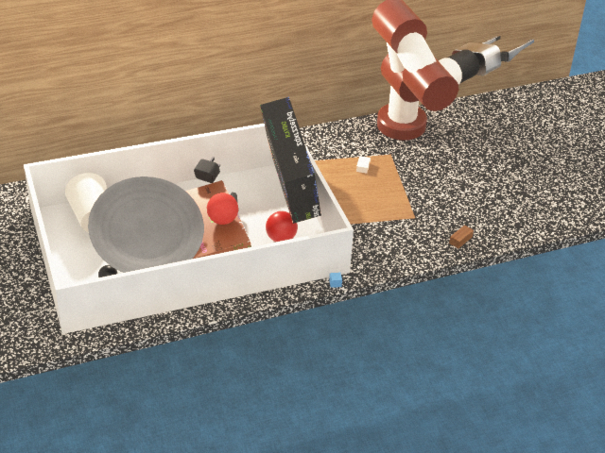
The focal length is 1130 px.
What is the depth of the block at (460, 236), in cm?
257.6
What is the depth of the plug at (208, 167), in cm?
250.6
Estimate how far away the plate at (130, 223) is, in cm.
231.0
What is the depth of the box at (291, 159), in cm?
236.1
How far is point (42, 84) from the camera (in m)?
2.70
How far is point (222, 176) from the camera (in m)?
2.58
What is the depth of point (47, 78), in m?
2.70
